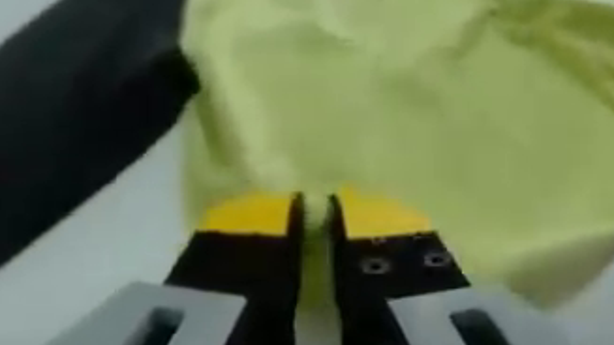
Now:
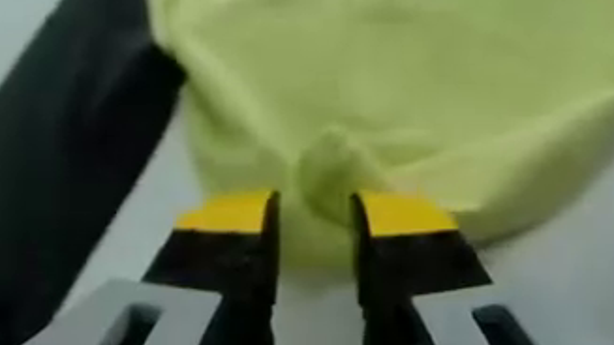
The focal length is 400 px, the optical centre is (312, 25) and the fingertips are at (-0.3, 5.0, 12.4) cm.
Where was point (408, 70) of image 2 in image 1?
[412, 150]
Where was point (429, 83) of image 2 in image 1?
[428, 169]
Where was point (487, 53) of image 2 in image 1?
[490, 156]
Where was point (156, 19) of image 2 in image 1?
[188, 23]
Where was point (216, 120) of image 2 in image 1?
[218, 144]
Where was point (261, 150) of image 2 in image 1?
[255, 187]
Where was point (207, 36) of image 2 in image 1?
[237, 56]
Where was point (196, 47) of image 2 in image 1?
[222, 64]
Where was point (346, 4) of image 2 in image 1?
[374, 67]
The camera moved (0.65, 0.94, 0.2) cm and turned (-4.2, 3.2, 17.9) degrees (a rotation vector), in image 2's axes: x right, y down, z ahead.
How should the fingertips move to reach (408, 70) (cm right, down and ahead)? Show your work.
Match in image 1: (412, 150)
Lens distortion: too large to triangulate
Estimated depth ≈ 17.7 cm
Right of the camera ≈ 4.4 cm
Down from the camera ≈ 2.0 cm
Offset = (right, down, depth) - fingertips = (4.4, 2.0, 17.7) - (-0.3, 5.0, 12.4) = (4.7, -3.0, 5.3) cm
Would the fingertips close on that exact spot? no
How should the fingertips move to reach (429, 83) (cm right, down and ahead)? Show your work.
Match in image 1: (428, 169)
Lens distortion: too large to triangulate
Estimated depth ≈ 17.1 cm
Right of the camera ≈ 5.2 cm
Down from the camera ≈ 2.6 cm
Offset = (right, down, depth) - fingertips = (5.2, 2.6, 17.1) - (-0.3, 5.0, 12.4) = (5.5, -2.4, 4.7) cm
Would the fingertips close on that exact spot? no
